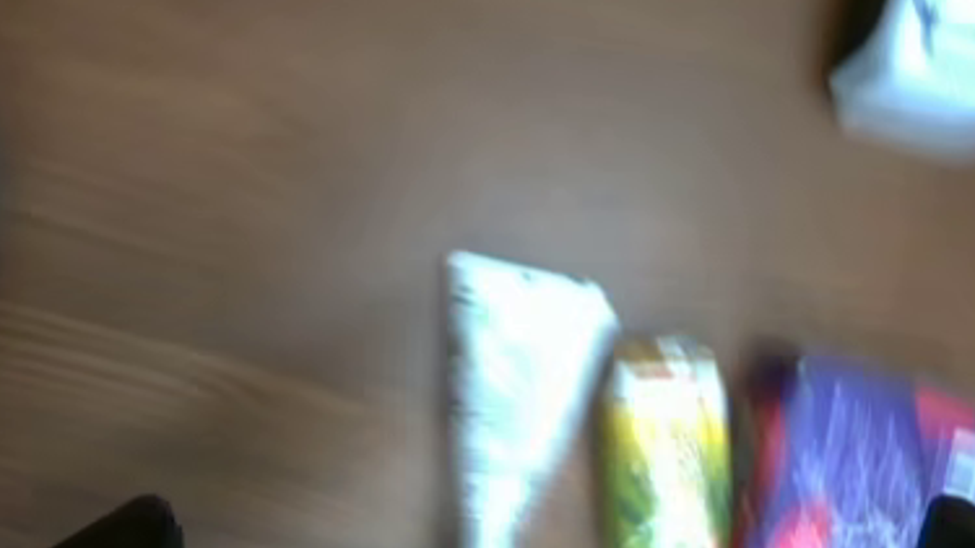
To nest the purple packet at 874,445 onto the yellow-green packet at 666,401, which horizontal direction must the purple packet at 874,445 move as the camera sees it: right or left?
left
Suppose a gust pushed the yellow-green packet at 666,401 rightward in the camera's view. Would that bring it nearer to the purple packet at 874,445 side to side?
yes
